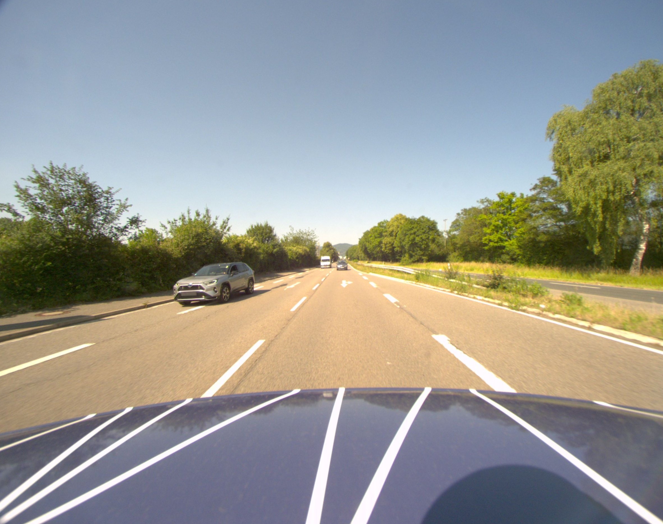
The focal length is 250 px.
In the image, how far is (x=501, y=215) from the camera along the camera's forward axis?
1524 inches

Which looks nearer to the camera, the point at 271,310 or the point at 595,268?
the point at 271,310

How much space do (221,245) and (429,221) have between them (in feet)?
167

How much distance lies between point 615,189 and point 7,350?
28378mm

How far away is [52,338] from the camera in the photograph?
23.4 feet

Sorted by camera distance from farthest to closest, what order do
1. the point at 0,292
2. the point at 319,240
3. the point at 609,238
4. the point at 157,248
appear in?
1. the point at 319,240
2. the point at 609,238
3. the point at 157,248
4. the point at 0,292

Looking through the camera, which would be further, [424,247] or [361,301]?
[424,247]

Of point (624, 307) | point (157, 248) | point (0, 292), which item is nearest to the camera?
point (624, 307)

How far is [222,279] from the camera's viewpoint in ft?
35.3

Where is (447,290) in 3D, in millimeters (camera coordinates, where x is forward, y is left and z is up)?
(11132, -5224, -1266)

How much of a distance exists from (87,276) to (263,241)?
2363cm

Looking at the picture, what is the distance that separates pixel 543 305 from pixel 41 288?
1689 cm

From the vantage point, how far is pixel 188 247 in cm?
1720

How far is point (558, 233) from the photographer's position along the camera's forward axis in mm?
27652

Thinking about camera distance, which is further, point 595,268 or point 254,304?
point 595,268

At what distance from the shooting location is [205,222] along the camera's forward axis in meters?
19.1

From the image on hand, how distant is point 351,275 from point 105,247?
782 inches

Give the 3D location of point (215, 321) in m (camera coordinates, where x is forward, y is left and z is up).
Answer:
(7.76, 3.44, -1.76)

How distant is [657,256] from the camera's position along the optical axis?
69.9ft

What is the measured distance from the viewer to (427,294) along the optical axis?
11.6 m

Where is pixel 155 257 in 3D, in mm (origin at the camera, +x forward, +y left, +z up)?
(14446, 9634, 270)

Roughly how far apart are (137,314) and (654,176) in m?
26.9

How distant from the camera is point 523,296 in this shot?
25.4 ft
